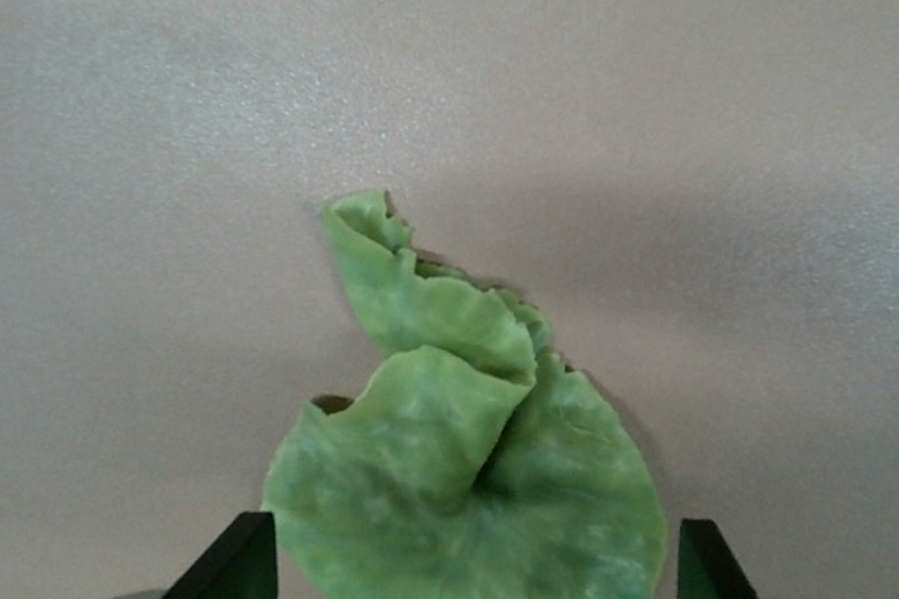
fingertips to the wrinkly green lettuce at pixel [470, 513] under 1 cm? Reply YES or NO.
NO

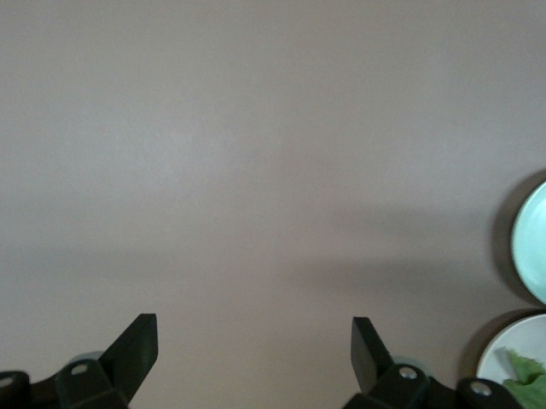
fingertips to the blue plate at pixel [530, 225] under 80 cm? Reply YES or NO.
YES

